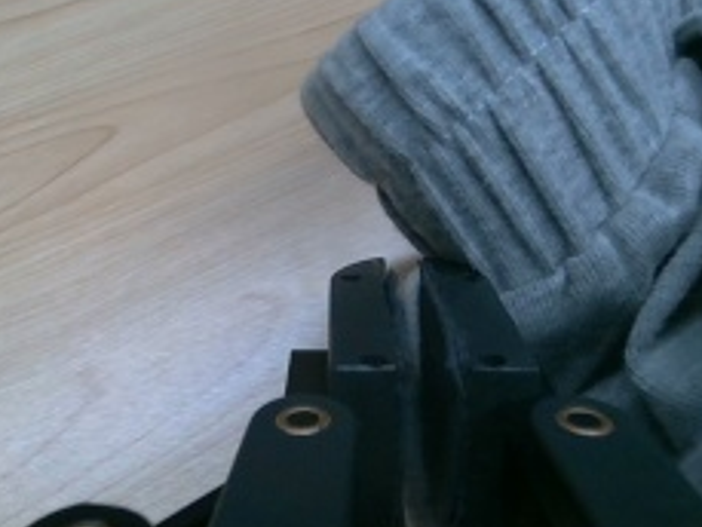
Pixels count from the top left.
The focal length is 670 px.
the spot at pixel (476, 442) depth (from camera) ... 8.1 centimeters
shallower of the ribbed waistband at (516, 142) and the spot at pixel (4, 228) ... The ribbed waistband at (516, 142)
measured depth of the spot at pixel (525, 203) ... 10.9 centimeters
depth reading for the spot at pixel (311, 222) ... 15.8 centimeters
the spot at pixel (203, 418) camera range ... 13.7 centimeters
